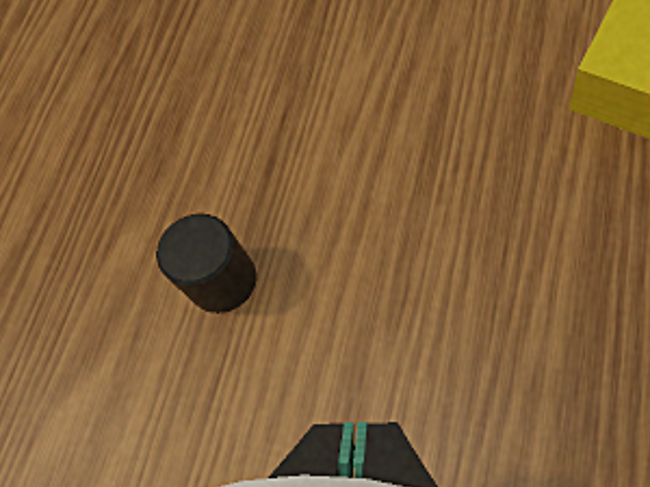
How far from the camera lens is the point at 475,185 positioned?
222mm

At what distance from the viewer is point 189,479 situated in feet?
0.657

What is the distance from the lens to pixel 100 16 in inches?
10.98

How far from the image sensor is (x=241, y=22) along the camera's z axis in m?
0.266

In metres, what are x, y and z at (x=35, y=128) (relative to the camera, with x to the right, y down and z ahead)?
(-0.099, -0.039, 0.262)

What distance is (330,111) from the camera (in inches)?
9.59

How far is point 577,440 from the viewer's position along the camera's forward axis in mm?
184

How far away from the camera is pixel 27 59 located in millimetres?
276

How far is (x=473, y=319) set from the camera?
0.669ft
